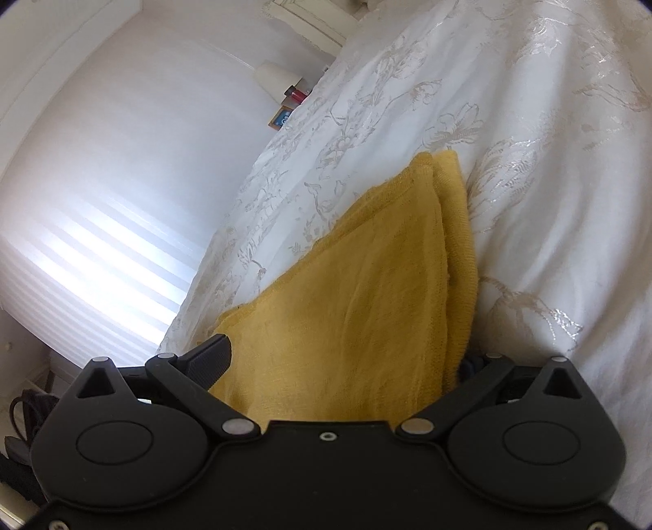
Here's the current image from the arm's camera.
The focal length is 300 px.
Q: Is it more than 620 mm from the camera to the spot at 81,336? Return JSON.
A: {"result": true}
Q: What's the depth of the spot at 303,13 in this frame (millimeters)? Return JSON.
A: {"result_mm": 960}
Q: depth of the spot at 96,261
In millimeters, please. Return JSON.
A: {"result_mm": 1207}
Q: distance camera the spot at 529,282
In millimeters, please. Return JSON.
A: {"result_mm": 95}
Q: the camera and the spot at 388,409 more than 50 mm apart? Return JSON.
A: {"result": true}
